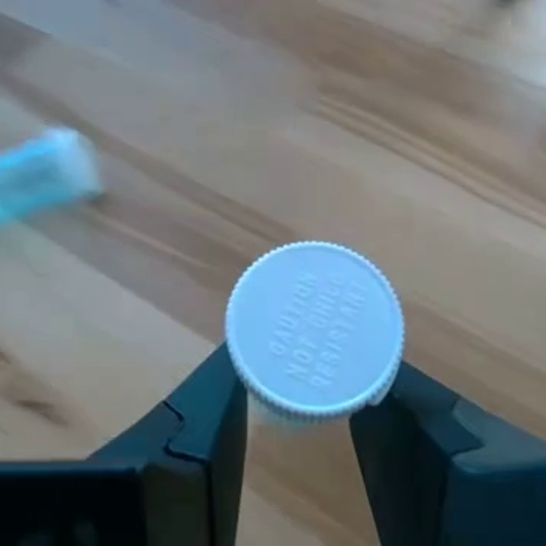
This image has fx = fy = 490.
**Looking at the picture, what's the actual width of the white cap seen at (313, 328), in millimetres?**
~26 mm

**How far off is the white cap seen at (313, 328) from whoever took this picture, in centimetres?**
~7 cm

